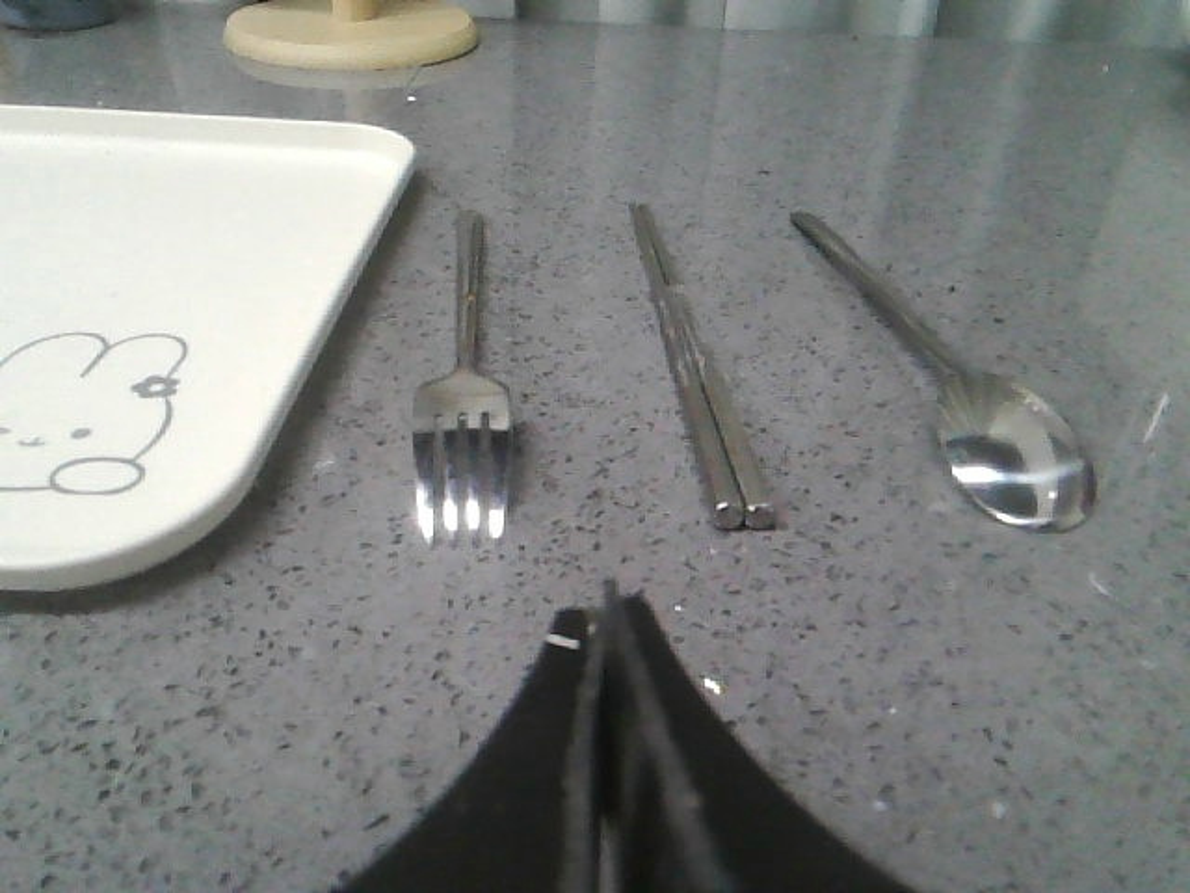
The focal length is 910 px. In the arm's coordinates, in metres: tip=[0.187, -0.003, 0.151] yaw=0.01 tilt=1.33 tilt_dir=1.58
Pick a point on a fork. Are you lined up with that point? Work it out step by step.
Fork: pixel (465, 400)
Where the gripper would land if it went straight down: (612, 880)
Error right in the image ≈ -0.034 m
Error up in the image ≈ 0.112 m
Image right, in the arm's axes = (cos(yaw), sin(yaw)) = (cos(0.01), sin(0.01)) = (1.000, 0.010)
Image up, in the arm's axes = (-sin(yaw), cos(yaw)) = (-0.010, 1.000)
Move = error right · image right + error up · image up = -0.034 · (1.000, 0.010) + 0.112 · (-0.010, 1.000) = (-0.035, 0.112) m
Goal = tip + move = (0.187, -0.003) + (-0.035, 0.112) = (0.152, 0.109) m
Length of the move = √((-0.035)² + 0.112²) = 0.117 m
Lined up (within 0.02 m)? 0.117 ≥ 0.02, so no
